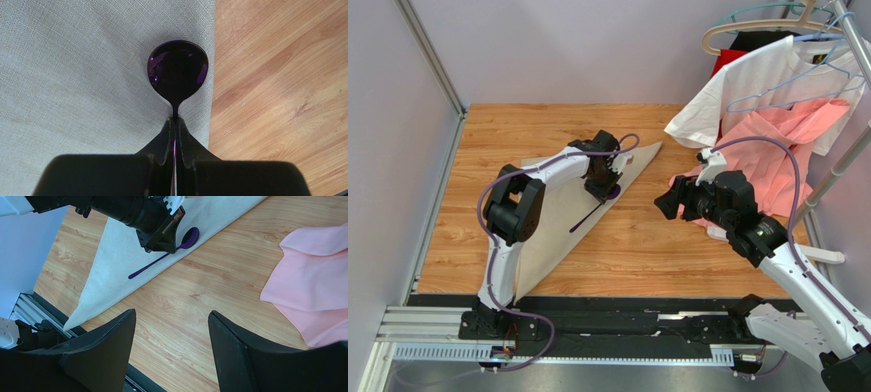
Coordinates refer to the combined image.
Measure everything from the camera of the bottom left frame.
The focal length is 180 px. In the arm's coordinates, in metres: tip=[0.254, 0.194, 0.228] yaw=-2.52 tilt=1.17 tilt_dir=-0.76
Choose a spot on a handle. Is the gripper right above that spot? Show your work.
Handle: at (141, 270)
Going straight down, the gripper lands at: (218, 327)
Error right in the picture ≈ -0.179 m
Error up in the picture ≈ 0.145 m
Picture right, in the arm's axes = (cos(yaw), sin(yaw)) = (cos(-2.52), sin(-2.52)) = (-0.813, -0.582)
Picture up, in the arm's axes = (-sin(yaw), cos(yaw)) = (0.582, -0.813)
Move = error right · picture right + error up · picture up = -0.179 · (-0.813, -0.582) + 0.145 · (0.582, -0.813) = (0.230, -0.014) m
Target = tip + move = (0.254, 0.194) + (0.230, -0.014) = (0.484, 0.180) m
Length of the move = √(0.230² + (-0.014)²) = 0.230 m
Lined up (within 0.02 m)? 0.230 ≥ 0.02, so no
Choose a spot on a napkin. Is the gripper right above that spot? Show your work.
Napkin: at (114, 253)
Going straight down, the gripper lands at: (218, 327)
Error right in the picture ≈ -0.272 m
Error up in the picture ≈ 0.212 m
Picture right, in the arm's axes = (cos(yaw), sin(yaw)) = (cos(-2.52), sin(-2.52)) = (-0.813, -0.582)
Picture up, in the arm's axes = (-sin(yaw), cos(yaw)) = (0.582, -0.813)
Move = error right · picture right + error up · picture up = -0.272 · (-0.813, -0.582) + 0.212 · (0.582, -0.813) = (0.345, -0.014) m
Target = tip + move = (0.254, 0.194) + (0.345, -0.014) = (0.599, 0.180) m
Length of the move = √(0.345² + (-0.014)²) = 0.345 m
Lined up (within 0.02 m)? 0.345 ≥ 0.02, so no
